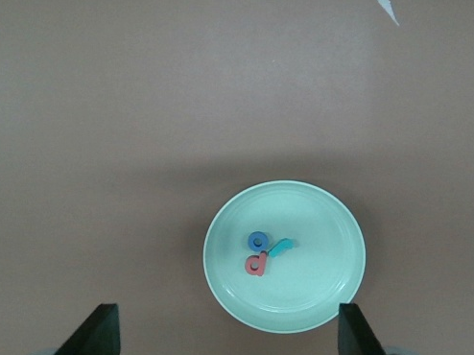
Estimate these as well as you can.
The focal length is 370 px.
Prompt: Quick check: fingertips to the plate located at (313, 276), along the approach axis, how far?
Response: 30.4cm.

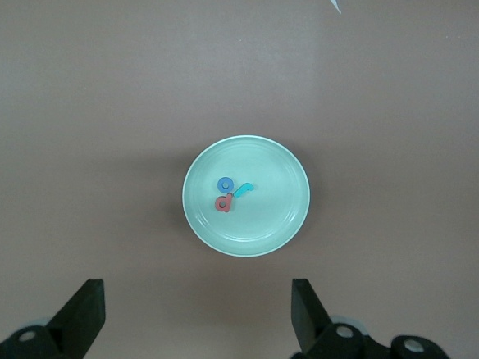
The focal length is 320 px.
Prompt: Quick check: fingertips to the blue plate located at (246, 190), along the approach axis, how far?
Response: 34.5cm.

